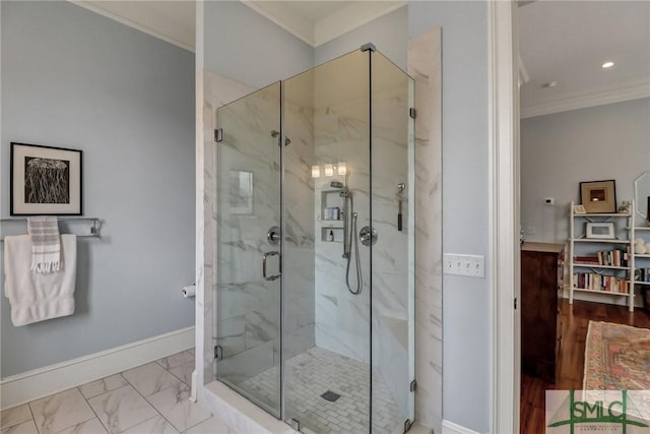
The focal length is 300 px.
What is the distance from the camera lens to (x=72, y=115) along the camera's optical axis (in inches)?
88.7

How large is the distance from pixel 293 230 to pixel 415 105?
3.79 feet

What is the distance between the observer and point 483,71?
148cm

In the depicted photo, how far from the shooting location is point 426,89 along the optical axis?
65.1 inches

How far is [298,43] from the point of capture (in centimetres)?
282

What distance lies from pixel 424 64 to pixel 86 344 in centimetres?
305

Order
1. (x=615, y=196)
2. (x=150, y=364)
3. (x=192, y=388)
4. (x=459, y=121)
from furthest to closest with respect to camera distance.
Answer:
(x=615, y=196), (x=150, y=364), (x=192, y=388), (x=459, y=121)

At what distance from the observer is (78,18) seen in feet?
7.43

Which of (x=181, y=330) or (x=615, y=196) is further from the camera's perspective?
(x=615, y=196)

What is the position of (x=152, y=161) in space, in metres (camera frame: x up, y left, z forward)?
(0.49, 1.52, 2.69)

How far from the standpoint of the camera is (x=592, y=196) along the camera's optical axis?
4477mm

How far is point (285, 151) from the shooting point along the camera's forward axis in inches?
86.5

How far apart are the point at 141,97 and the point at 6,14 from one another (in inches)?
33.7

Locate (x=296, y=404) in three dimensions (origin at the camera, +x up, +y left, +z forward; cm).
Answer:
(-113, 18, 184)

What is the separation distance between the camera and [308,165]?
7.71 feet

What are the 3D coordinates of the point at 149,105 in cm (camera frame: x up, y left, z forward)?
(98, 154, 266)

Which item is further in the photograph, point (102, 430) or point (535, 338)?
point (535, 338)

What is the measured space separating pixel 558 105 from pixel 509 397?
4.97m

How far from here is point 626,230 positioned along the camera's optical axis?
4.30 m

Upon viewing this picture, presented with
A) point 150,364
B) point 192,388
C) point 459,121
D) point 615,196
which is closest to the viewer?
point 459,121

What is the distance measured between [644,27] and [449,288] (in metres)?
3.57

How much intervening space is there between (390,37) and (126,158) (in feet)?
7.85

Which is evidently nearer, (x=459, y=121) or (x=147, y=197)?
(x=459, y=121)
